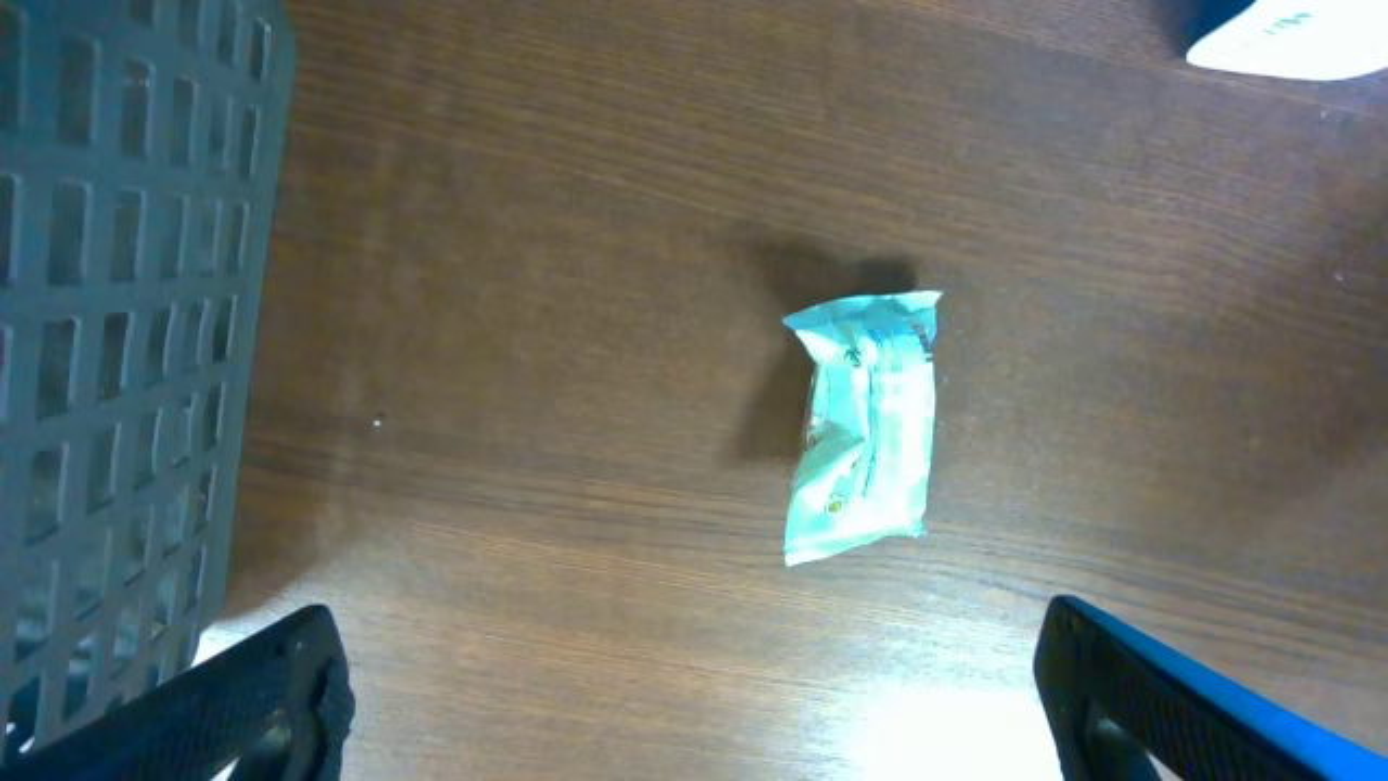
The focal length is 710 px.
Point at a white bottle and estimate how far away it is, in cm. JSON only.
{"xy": [1289, 40], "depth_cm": 29.4}
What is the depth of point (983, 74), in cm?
32.7
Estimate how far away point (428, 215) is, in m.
0.327
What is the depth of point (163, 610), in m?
0.296
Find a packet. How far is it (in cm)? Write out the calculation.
Position in the image: (864, 335)
Edges: (863, 296), (863, 543)
Size in the image = 543 - 296 = 247 px
Physical size: about 11.3 cm
Distance = focal length * physical size / size in the image = 710 * 11.3 / 247 = 32.5 cm
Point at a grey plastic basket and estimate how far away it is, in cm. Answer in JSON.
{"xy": [142, 79], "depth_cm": 21.0}
